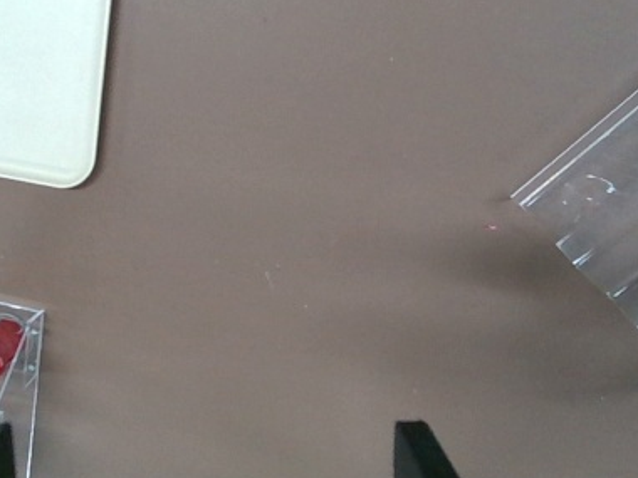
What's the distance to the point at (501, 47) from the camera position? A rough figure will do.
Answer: Roughly 57 centimetres
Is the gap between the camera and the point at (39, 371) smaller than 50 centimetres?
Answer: No
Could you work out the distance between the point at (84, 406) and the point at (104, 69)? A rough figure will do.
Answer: Roughly 34 centimetres
